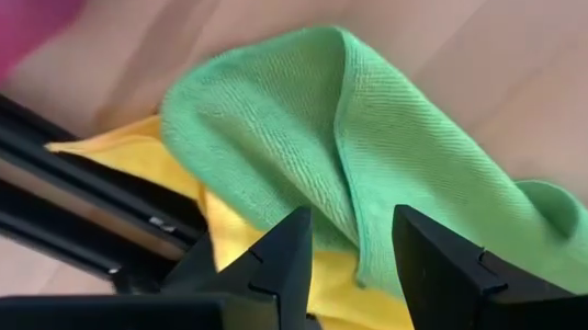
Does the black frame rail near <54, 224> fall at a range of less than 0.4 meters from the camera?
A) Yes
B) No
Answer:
A
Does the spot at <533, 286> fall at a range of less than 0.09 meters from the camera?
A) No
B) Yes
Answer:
B
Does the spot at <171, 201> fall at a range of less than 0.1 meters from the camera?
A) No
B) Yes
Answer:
A
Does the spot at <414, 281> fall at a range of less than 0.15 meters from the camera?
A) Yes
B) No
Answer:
A
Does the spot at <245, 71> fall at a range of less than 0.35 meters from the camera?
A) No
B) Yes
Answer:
B
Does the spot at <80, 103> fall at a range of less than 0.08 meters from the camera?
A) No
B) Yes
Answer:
A
